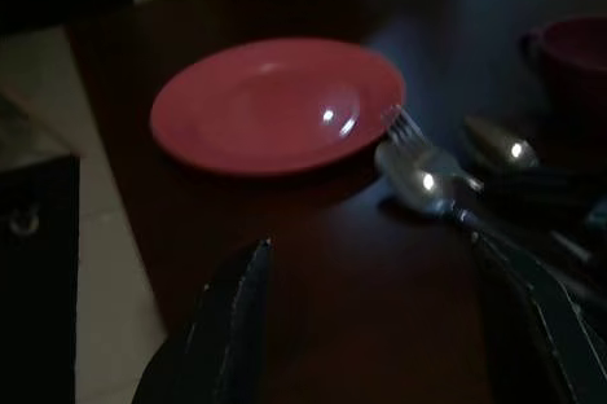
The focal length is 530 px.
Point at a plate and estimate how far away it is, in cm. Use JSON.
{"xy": [277, 106], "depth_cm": 45.9}
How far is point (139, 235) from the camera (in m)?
0.351
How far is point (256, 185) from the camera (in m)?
0.377
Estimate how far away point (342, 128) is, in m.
0.425
